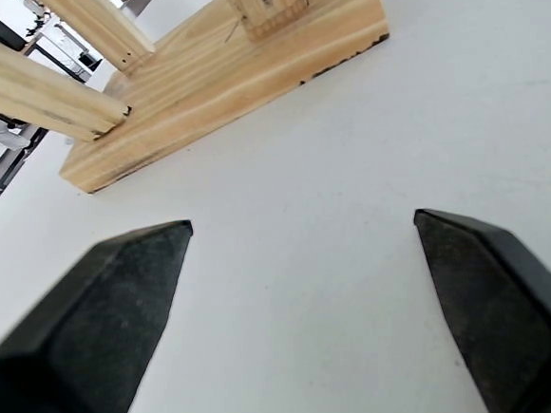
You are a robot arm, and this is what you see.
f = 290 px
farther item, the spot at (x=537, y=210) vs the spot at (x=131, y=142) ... The spot at (x=131, y=142).
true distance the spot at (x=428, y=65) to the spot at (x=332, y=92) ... 4.7 cm.
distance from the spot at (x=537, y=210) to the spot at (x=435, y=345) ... 5.2 cm.
